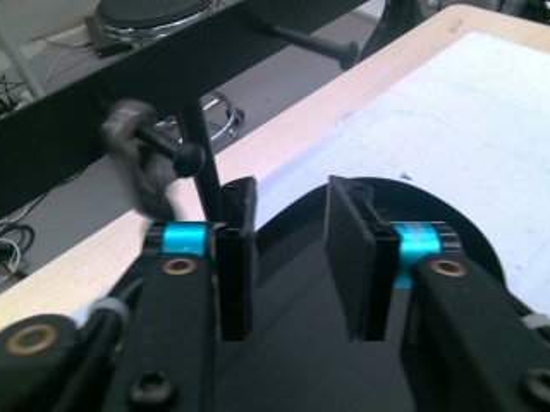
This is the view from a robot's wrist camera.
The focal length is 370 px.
Tell me if pixel (413,143) is farther away than the crossbar at (64,122).
(A) No (B) Yes
(B) Yes
Tell me if pixel (323,339) is farther away than pixel (475,91).
(A) Yes (B) No
(B) No
Tell me if pixel (14,50) is farther away than pixel (66,139).
(A) No (B) Yes
(B) Yes
Tell me if pixel (473,107) is farther away than pixel (406,186).
(A) Yes (B) No
(A) Yes
How much distance lies between the crossbar at (64,122) and pixel (14,50), point to point?
(A) 97.2 inches (B) 148.2 inches (C) 63.7 inches
(C) 63.7 inches
how far is pixel (323,339) from pixel (475,91) in real life
(A) 12.9 inches (B) 6.3 inches
(A) 12.9 inches
